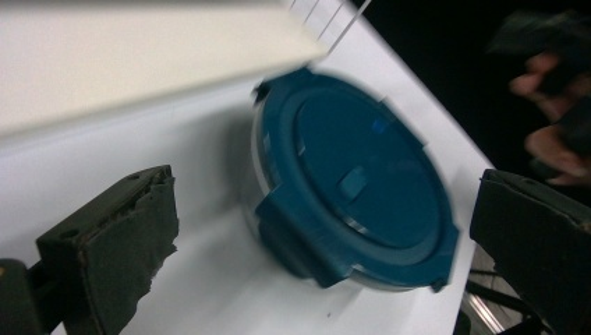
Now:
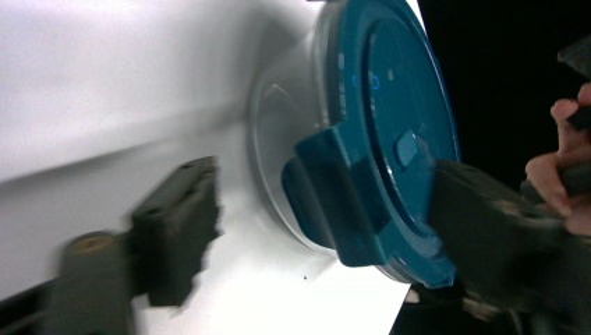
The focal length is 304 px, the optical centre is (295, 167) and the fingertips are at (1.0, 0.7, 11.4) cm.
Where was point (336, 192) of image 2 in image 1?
[292, 234]
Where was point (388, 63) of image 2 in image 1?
[319, 129]
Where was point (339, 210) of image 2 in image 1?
[300, 245]
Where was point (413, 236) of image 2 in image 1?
[384, 252]
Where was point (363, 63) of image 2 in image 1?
[293, 138]
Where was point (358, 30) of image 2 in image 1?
[284, 117]
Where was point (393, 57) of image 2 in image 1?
[325, 122]
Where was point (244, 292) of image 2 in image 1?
out of view
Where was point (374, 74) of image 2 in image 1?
[305, 143]
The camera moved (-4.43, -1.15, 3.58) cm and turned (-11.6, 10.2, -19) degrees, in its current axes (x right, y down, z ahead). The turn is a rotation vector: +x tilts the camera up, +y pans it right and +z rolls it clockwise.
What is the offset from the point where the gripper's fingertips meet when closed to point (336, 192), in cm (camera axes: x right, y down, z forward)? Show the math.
Same point in image 1: (292, 234)
Lens distortion: small
Without the rotation = (292, 234) rotated by (11.6, -10.2, 19) degrees = (227, 160)
Parallax in x = 227 - 336 = -109 px
Pixels from centre = 227 - 295 = -68 px
Depth = (focal length × move right - pixels from centre × move ahead) / parallax = (304 × (-4.43) - (-68) × 3.58) / (-109) = (-1346.72 - (-243.44)) / (-109) = -1103.28 / (-109) = 10.1 cm
Right of the camera = (x - centre x) × depth / focal length = (336 - 295) × 10.1 / 304 = 1.4 cm
Down from the camera = (y - centre y) × depth / focal length = (192 - 167) × 10.1 / 304 = 0.8 cm
From the fingertips = (right, down, depth) - fingertips = (1.4, 0.8, 10.1) - (1.0, 0.7, 11.4) = (0.4, 0.1, -1.3) cm
Would the fingertips close on that exact spot? yes
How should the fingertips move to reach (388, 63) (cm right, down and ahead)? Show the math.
Same point in image 1: (319, 129)
Lens distortion: small
Without the rotation = (319, 129) rotated by (11.6, -10.2, 19) degrees = (287, 67)
Parallax in x = 287 - 388 = -101 px
Pixels from centre = 287 - 295 = -8 px
Depth = (focal length × move right - pixels from centre × move ahead) / parallax = (304 × (-4.43) - (-8) × 3.58) / (-101) = (-1346.72 - (-28.64)) / (-101) = -1318.08 / (-101) = 13.1 cm
Right of the camera = (x - centre x) × depth / focal length = (388 - 295) × 13.1 / 304 = 4.0 cm
Down from the camera = (y - centre y) × depth / focal length = (63 - 167) × 13.1 / 304 = -4.5 cm
From the fingertips = (right, down, depth) - fingertips = (4.0, -4.5, 13.1) - (1.0, 0.7, 11.4) = (3.0, -5.2, 1.7) cm
Would the fingertips close on that exact spot? no
